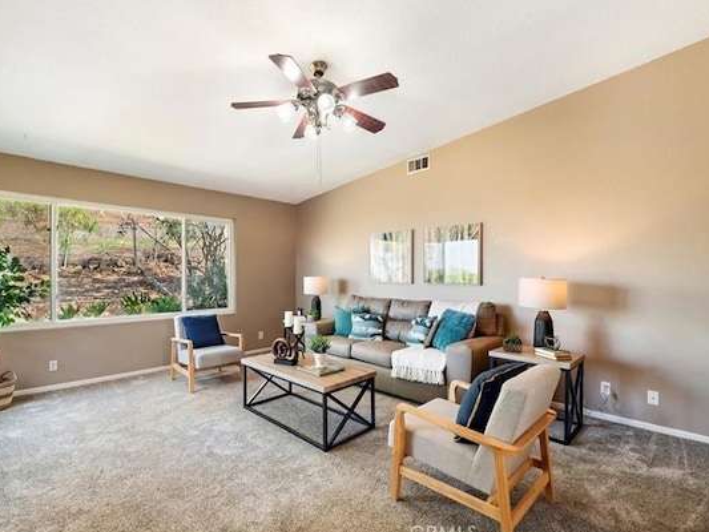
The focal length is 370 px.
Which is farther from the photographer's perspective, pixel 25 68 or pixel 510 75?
pixel 510 75

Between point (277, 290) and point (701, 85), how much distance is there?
5.51 m

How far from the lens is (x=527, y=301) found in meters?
3.42

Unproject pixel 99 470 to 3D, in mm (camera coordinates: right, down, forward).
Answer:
(-1755, 1399, 2486)

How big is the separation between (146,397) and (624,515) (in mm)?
4087

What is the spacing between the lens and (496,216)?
4.25 meters

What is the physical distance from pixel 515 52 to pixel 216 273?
466 centimetres

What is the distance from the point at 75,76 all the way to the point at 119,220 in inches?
93.2

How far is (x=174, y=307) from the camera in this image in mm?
5178

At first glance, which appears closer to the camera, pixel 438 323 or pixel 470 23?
pixel 470 23

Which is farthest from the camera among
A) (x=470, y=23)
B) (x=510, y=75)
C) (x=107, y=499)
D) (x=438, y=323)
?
(x=438, y=323)

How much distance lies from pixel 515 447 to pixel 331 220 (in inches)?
183

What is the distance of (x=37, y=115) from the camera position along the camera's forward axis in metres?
3.10

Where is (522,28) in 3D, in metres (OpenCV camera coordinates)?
(1.17, -1.68, 2.70)

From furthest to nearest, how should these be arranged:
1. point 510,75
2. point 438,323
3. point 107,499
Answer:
point 438,323 → point 510,75 → point 107,499

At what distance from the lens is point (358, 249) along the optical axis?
5.65 metres

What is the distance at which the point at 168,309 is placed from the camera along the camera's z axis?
16.8ft

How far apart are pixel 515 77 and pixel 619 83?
0.95 m

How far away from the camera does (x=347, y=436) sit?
3073 mm

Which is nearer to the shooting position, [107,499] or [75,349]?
[107,499]

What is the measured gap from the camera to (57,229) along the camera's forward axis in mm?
4155

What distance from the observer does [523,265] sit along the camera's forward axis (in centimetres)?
406

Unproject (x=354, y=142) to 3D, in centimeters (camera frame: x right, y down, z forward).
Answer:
(-1, -146, 442)
